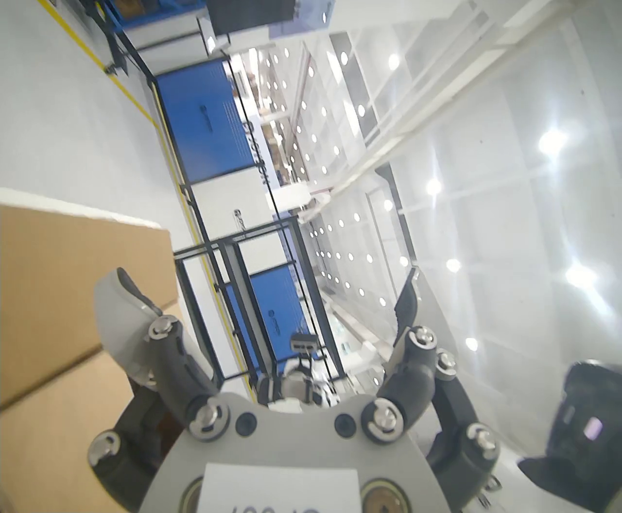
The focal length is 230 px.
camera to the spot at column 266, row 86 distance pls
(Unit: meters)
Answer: 4.77 m
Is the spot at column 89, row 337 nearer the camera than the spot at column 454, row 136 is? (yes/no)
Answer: yes
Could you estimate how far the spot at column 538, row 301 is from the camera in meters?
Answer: 3.55 m
